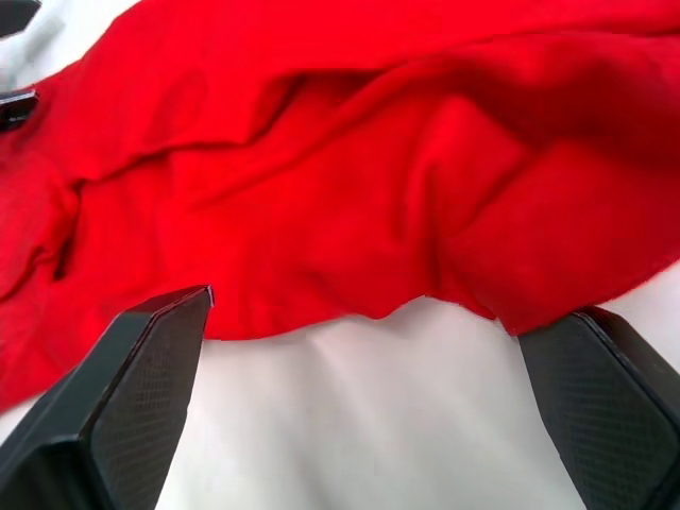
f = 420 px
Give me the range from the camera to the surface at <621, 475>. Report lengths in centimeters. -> about 6.3 centimeters
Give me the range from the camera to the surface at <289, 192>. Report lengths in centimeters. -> about 13.7 centimeters
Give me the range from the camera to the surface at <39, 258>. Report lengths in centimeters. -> about 20.1 centimeters
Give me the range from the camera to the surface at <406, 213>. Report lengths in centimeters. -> about 10.0 centimeters
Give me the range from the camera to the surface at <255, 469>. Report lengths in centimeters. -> about 13.4 centimeters
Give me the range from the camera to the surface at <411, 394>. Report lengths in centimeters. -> about 11.4 centimeters
